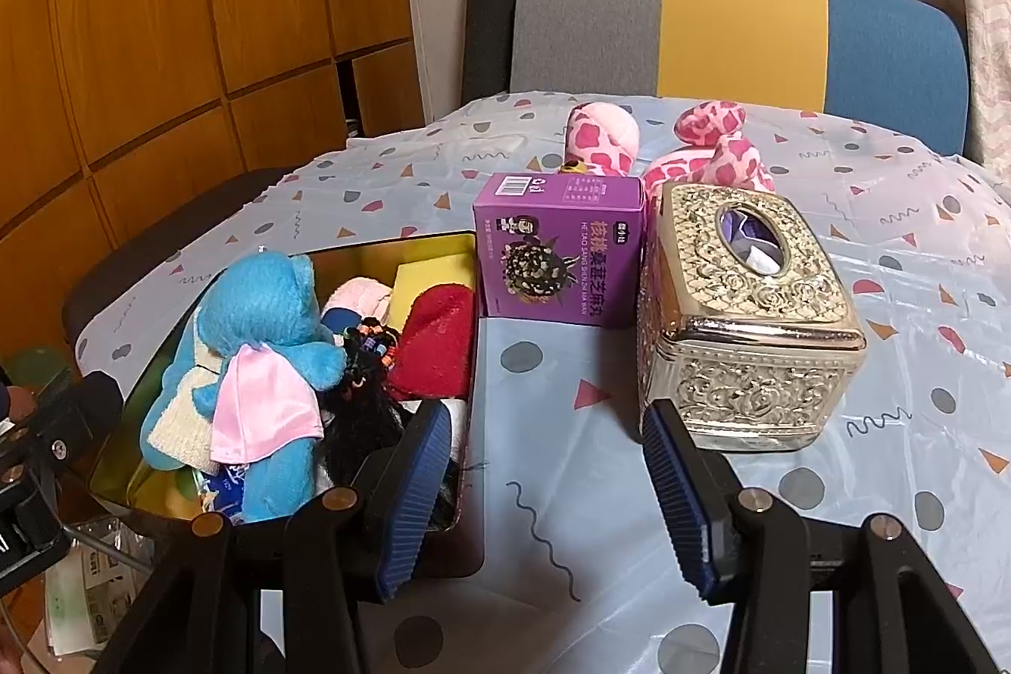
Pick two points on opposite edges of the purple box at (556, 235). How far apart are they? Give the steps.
Physical size ≈ 11.4 cm
Endpoints: (551, 321), (561, 174)
Size in pixels = √((561 - 551)² + (321 - 174)²) = 147 px
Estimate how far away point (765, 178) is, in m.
0.386
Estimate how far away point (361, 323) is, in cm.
31.1
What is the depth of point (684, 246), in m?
0.257
